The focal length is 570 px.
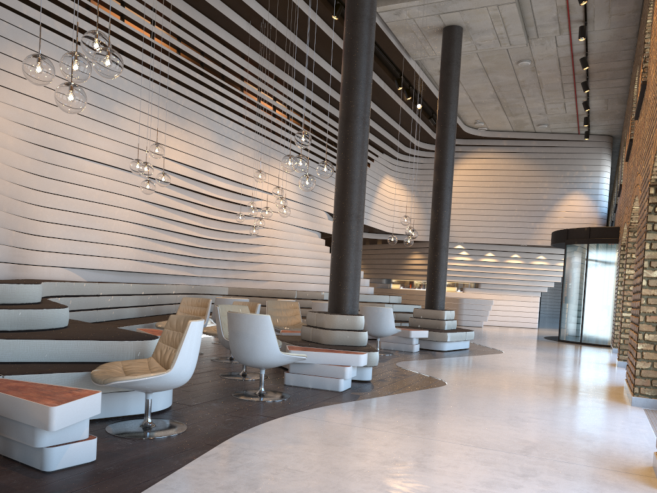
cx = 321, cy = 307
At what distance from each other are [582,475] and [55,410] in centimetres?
292

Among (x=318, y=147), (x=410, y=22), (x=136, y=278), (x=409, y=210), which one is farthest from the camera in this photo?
(x=409, y=210)

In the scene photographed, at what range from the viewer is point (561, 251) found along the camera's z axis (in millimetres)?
18518

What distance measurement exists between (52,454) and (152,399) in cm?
133

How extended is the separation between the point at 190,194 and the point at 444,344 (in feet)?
16.8

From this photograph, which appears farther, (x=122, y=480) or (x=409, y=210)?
(x=409, y=210)

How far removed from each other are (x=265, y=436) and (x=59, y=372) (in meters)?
1.41

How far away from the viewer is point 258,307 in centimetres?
731

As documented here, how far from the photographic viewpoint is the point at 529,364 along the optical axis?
346 inches

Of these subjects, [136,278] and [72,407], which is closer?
[72,407]

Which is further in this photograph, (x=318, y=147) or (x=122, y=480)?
(x=318, y=147)

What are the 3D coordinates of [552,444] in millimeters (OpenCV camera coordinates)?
(1626, 966, 3997)

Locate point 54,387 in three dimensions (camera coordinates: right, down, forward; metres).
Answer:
(-1.52, 0.45, 3.22)

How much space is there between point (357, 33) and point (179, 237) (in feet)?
15.5

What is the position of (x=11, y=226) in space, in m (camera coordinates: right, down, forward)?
(-3.37, -0.88, 6.14)

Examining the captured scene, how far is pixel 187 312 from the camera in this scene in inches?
318

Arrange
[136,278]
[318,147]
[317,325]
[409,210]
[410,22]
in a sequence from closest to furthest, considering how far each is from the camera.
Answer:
1. [317,325]
2. [136,278]
3. [410,22]
4. [318,147]
5. [409,210]

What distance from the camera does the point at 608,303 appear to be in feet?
42.8

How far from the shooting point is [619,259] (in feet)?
38.9

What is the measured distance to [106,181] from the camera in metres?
7.76

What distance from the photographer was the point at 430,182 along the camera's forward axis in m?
18.5

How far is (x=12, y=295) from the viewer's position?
4506mm

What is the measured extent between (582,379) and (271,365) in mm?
4623
